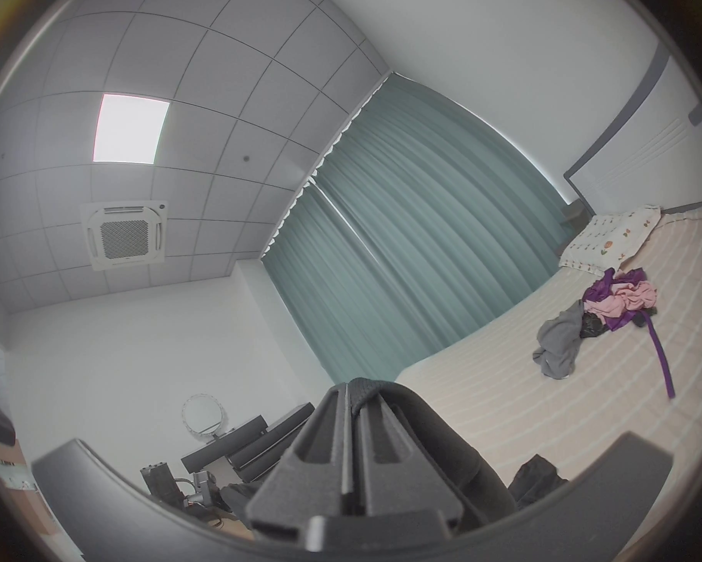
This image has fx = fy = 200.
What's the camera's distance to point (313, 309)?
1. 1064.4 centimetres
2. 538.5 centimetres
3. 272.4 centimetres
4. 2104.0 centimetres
3. 272.4 centimetres
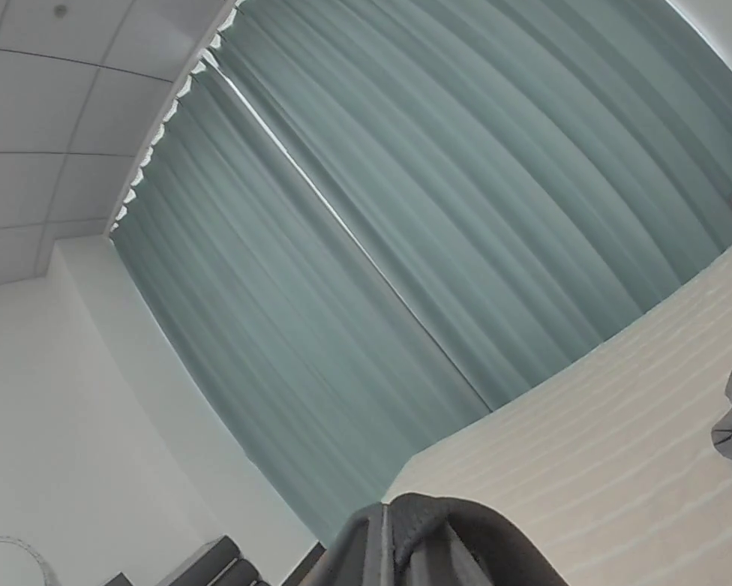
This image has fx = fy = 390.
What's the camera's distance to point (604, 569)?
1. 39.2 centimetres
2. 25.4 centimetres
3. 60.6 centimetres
1. 39.2 centimetres
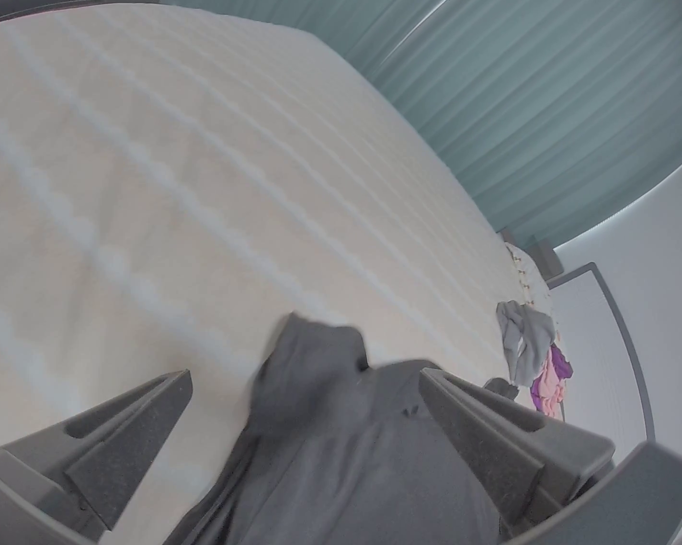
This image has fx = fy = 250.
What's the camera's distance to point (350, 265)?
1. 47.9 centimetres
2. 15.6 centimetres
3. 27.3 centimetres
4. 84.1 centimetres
3. 27.3 centimetres
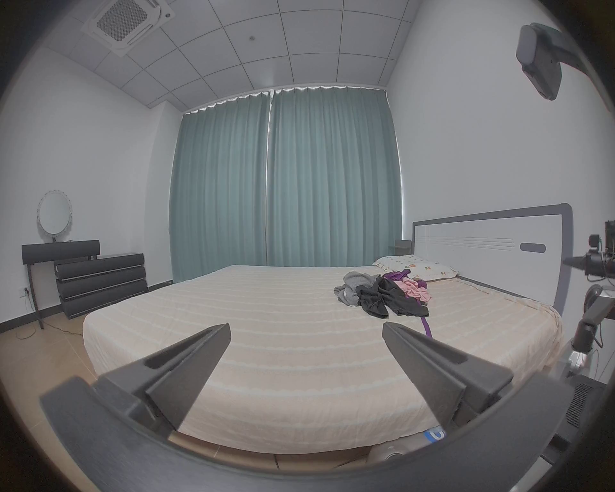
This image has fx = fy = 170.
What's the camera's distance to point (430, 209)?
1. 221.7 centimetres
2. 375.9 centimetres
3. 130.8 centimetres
3. 130.8 centimetres
